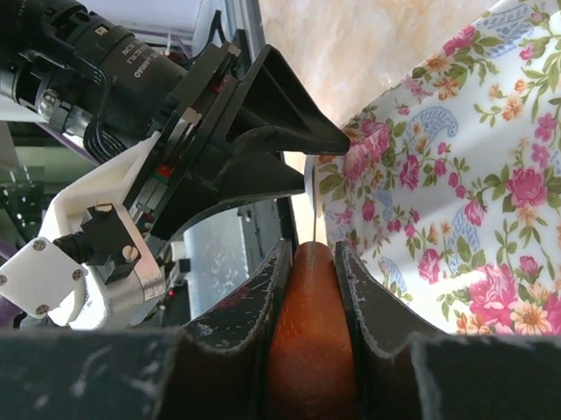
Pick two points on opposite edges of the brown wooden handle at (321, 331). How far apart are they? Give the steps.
Physical span ≈ 1.3 cm
Endpoints: (275, 331), (347, 331)
Span in the image = 347 - 275 = 72 px
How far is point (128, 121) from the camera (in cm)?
18.9
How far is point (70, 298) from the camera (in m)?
0.15
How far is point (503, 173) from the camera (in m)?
0.18
